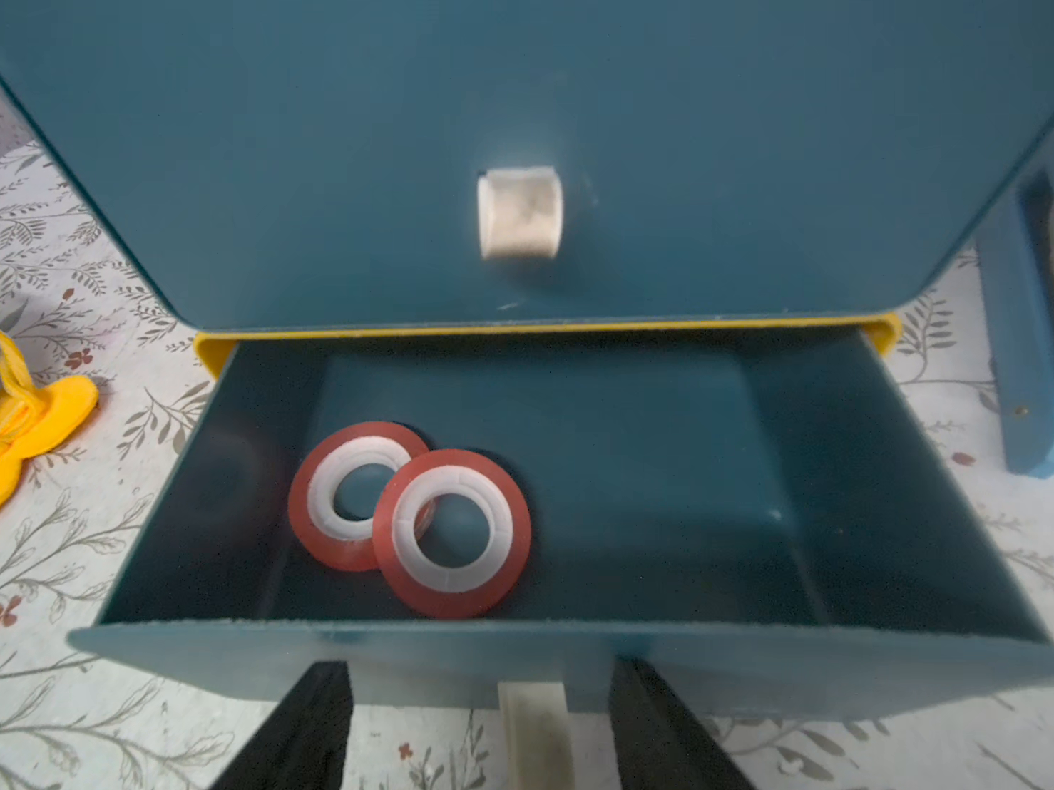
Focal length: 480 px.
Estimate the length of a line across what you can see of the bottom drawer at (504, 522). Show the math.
Physical size ≈ 19.0 cm
Edge pixels: (147, 522), (978, 522)
Size in pixels = 978 − 147 = 831 px
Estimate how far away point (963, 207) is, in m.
0.09
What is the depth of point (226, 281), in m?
0.12
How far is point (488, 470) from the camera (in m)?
0.17
